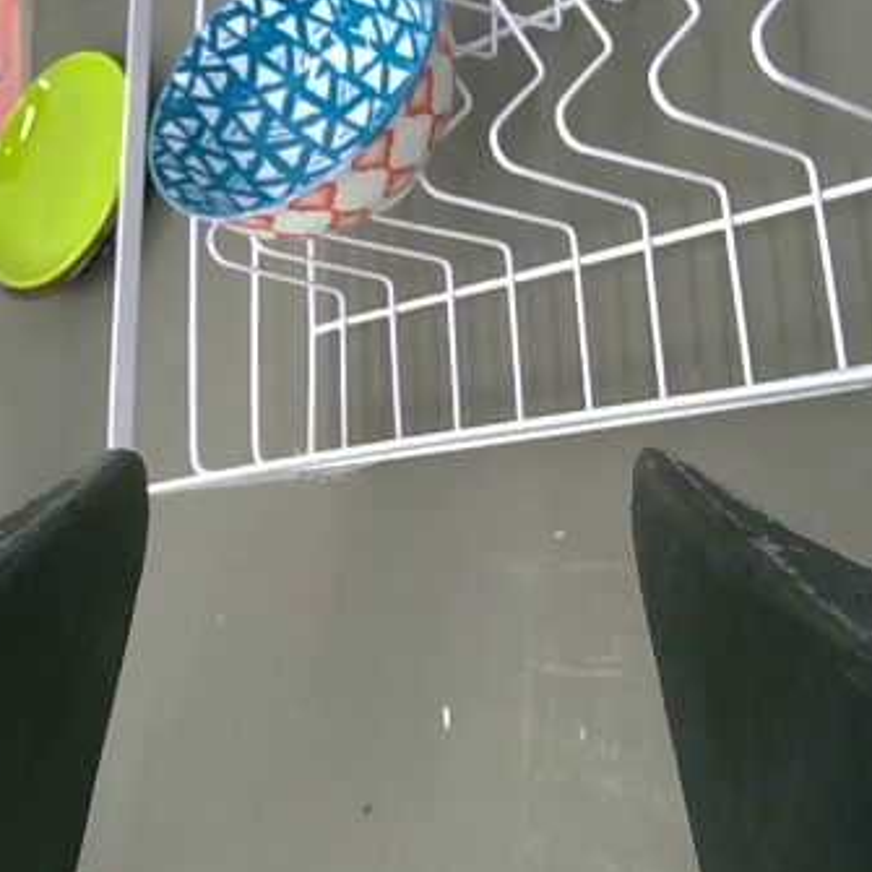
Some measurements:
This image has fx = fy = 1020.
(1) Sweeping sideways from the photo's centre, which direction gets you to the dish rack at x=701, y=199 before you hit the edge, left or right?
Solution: Right
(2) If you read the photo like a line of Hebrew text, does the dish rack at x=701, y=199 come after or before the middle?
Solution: Before
